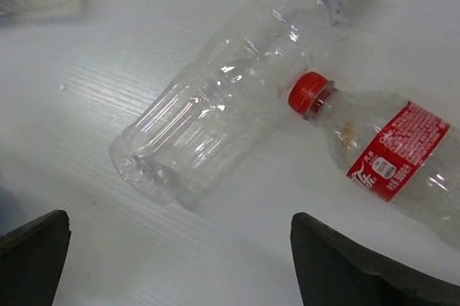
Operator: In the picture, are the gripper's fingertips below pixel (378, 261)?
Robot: No.
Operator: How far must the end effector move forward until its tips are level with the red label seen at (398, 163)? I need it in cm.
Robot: Close to 6.8cm.
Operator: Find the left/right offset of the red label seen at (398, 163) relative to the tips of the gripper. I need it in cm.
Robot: My estimate is 12.5cm to the right.
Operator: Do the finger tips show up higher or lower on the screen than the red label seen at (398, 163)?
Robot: In the picture, the finger tips appear lower than the red label seen at (398, 163).
